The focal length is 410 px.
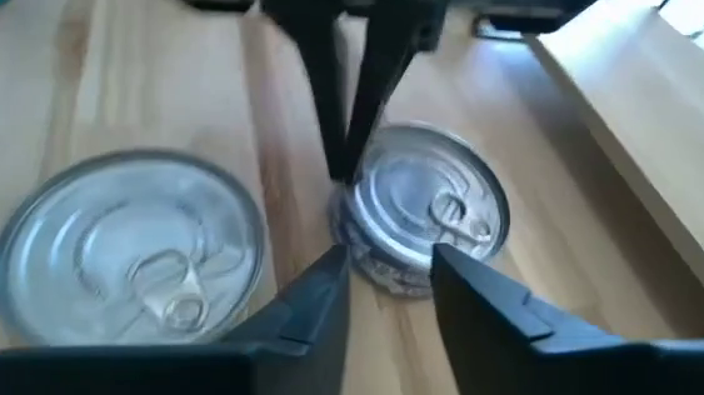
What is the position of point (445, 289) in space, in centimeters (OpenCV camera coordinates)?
(2.1, 2.1, 9.1)

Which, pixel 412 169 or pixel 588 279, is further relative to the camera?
pixel 588 279

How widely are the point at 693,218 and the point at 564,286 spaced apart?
78 millimetres

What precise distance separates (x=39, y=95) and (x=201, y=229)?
13.1 cm

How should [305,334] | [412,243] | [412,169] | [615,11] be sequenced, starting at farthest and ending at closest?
[615,11]
[412,169]
[412,243]
[305,334]

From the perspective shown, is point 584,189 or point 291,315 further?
point 584,189

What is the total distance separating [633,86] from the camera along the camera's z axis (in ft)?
0.935

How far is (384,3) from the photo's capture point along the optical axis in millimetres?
148

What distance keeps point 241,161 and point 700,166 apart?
0.278 meters

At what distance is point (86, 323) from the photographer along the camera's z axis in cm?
12.5

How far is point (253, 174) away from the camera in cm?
21.2

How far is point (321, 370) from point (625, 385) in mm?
43

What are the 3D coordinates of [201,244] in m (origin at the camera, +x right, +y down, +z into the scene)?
(-0.056, 0.017, 0.151)

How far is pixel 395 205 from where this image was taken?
18.6 cm

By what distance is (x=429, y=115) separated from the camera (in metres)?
0.276

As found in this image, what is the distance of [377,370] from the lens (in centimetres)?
17.2

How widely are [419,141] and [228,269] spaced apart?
0.374 ft

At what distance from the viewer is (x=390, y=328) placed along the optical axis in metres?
0.184

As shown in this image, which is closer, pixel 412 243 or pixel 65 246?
pixel 65 246

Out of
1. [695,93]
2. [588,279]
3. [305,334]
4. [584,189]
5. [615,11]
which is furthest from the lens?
[615,11]

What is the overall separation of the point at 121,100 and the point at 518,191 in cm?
23.8

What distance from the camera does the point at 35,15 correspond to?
0.236 m

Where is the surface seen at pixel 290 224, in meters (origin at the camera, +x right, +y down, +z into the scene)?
(-0.030, 0.013, 0.201)
